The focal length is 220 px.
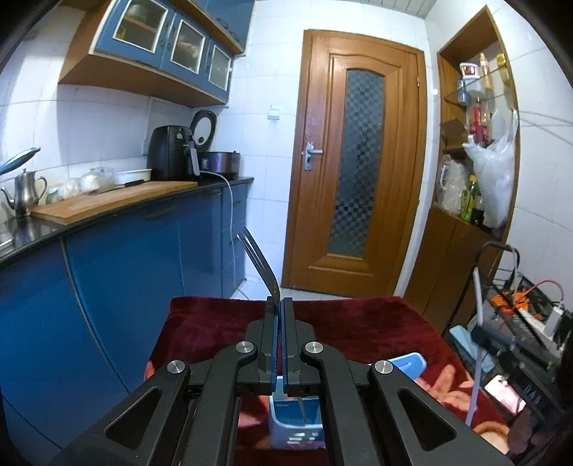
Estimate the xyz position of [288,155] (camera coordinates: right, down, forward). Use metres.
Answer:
(0.041, -0.579, 1.347)

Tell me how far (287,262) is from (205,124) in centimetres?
111.0

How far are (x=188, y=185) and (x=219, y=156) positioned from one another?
49.5 cm

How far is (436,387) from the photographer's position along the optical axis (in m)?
0.27

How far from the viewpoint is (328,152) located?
1270mm

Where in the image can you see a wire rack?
[519, 323]

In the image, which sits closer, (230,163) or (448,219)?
(448,219)

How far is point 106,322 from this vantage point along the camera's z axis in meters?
0.45

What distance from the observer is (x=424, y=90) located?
0.97 m

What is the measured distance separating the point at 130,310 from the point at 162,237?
0.900ft

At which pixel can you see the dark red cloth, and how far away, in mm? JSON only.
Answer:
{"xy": [358, 323], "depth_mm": 440}

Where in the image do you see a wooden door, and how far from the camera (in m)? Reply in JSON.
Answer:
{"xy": [354, 161], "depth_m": 1.267}

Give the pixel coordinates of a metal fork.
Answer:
[259, 262]

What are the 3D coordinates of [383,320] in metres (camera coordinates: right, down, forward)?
(0.231, 0.171, 0.447)

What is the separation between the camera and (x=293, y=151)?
133.3 centimetres

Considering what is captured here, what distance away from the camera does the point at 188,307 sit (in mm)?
437

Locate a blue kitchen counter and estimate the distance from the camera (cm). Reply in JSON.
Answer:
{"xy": [125, 215], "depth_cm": 50.5}

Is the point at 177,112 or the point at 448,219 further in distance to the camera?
the point at 177,112

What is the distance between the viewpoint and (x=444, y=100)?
856 millimetres

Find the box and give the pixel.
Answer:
[297,423]

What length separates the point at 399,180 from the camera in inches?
48.85

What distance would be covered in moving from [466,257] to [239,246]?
1.34 m

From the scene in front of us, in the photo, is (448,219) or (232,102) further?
(232,102)
